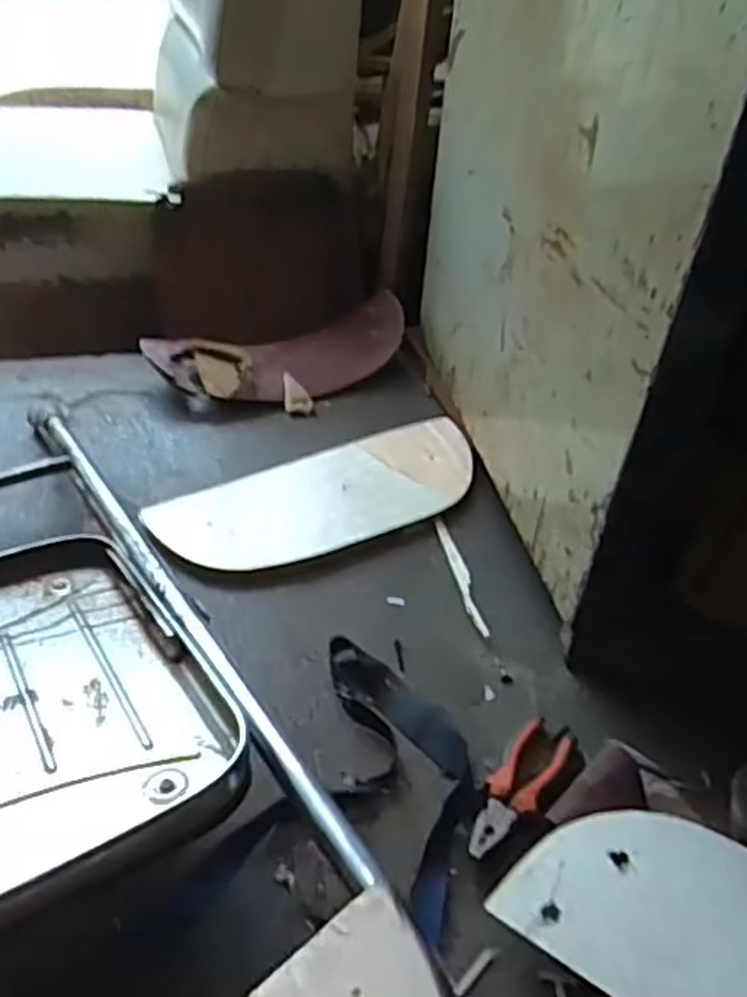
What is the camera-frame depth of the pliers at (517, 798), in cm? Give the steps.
Edge pixels: (567, 727), (470, 857)
True span parallel to the image plane ≈ 14.6 cm
Span in pixels = √((567 - 470)² + (857 - 727)²) = 162 px
Focal length ≈ 820 px
Distance from the camera = focal length × true span / span in pixels = 820 × 14.6 / 162 = 73.9 cm
